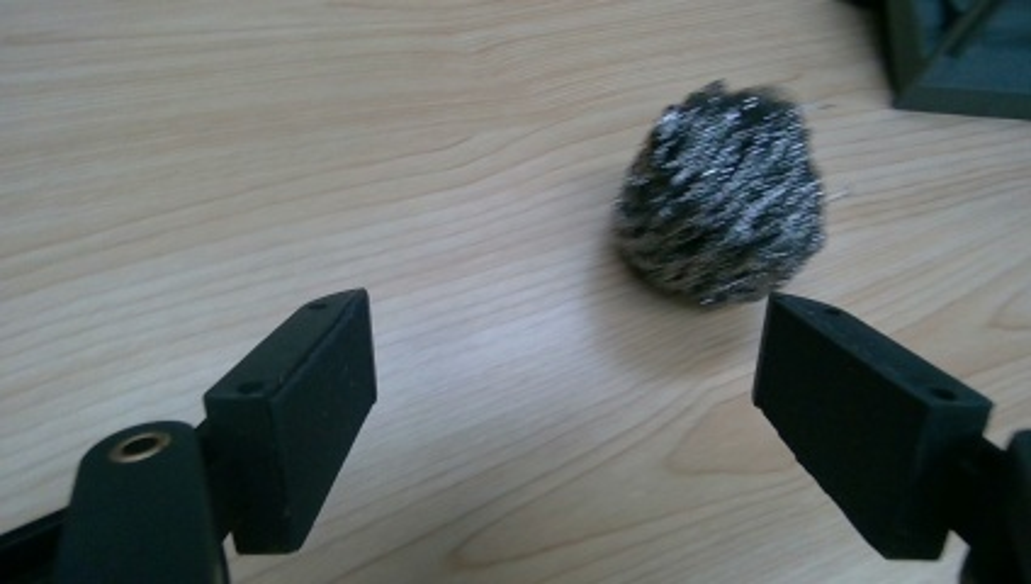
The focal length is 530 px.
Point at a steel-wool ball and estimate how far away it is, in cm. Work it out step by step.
Position in the image: (720, 193)
Edges: (709, 309), (734, 91)
Apparent size = sqrt((734 - 709)^2 + (309 - 91)^2) = 219 px
Actual size ≈ 6.2 cm
Distance from the camera = focal length * actual size / apparent size = 530 * 6.2 / 219 = 15.0 cm
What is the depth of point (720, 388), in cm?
15.5
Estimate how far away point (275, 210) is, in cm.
17.1
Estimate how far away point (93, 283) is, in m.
0.152
